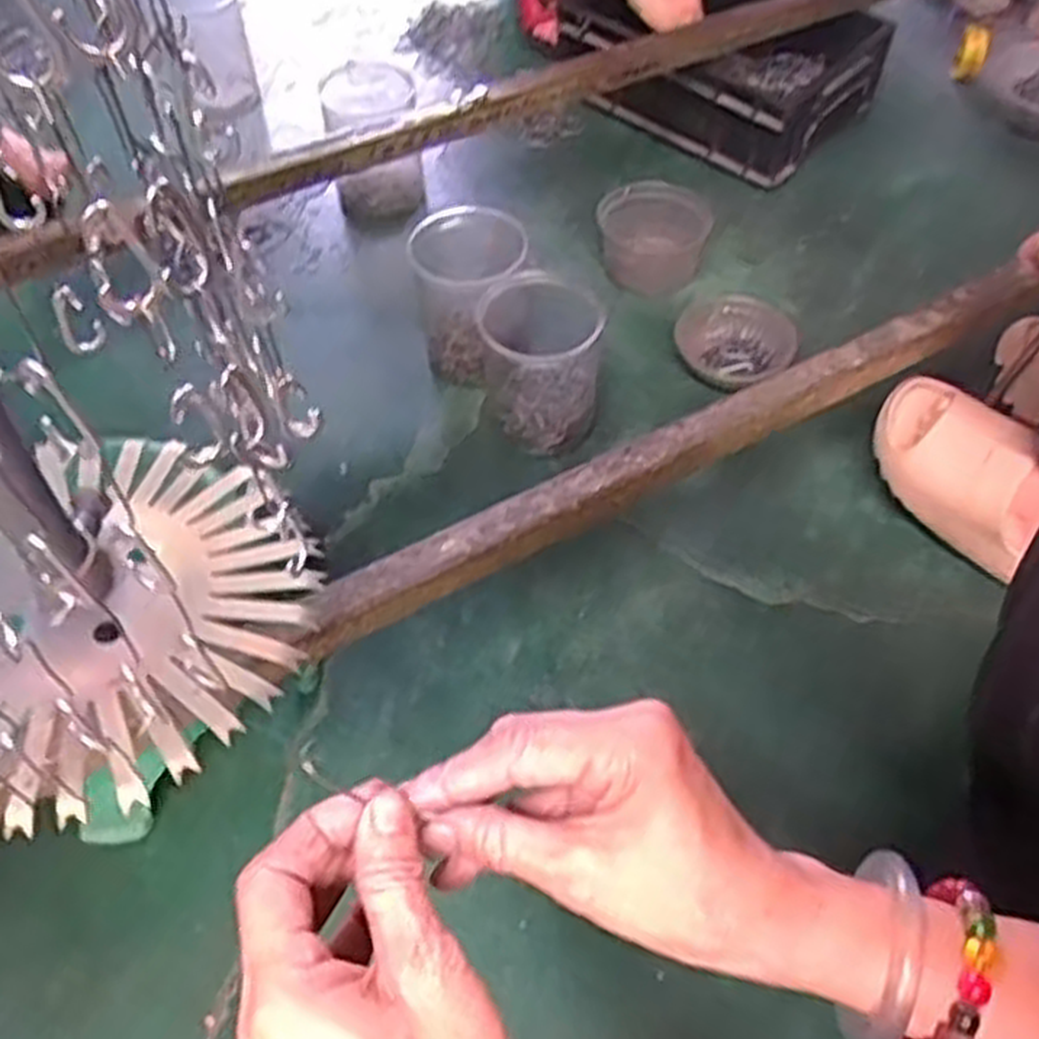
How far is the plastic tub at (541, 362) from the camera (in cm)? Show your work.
Endpoints: (538, 270), (538, 455)
True size: about 16.3 cm
Size in the image = 455 - 270 = 185 px
Focal length: about 1000 px
Distance = focal length * true size / size in the image = 1000 * 16.3 / 185 = 88.1 cm
